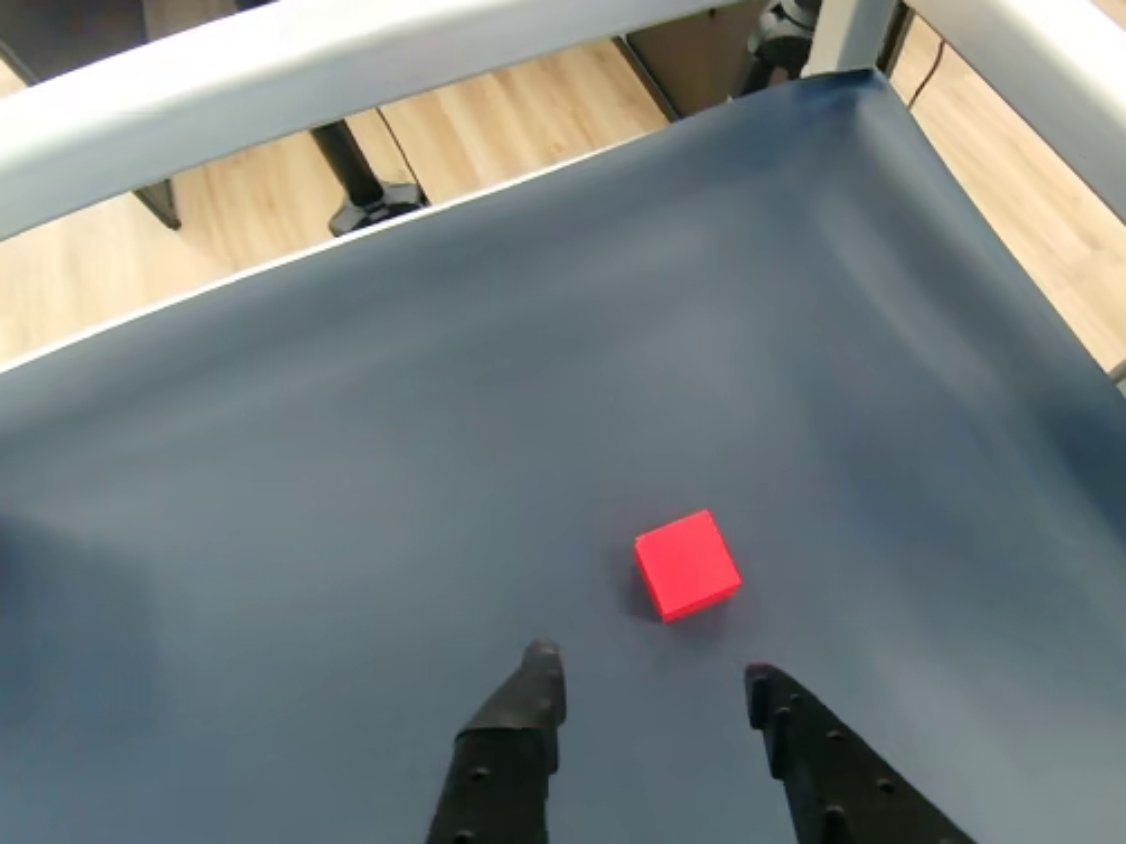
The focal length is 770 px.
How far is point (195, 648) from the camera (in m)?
0.21
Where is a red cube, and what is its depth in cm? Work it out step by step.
Pixel: (683, 565)
Edge pixels: (646, 583), (726, 548)
Size in the image = √((726 - 646)² + (583 - 548)²) = 87 px
Actual size ≈ 2.3 cm
Depth = focal length × actual size / size in the image = 770 × 2.3 / 87 = 20.4 cm
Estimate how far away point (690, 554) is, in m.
0.20
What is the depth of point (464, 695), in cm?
20.6
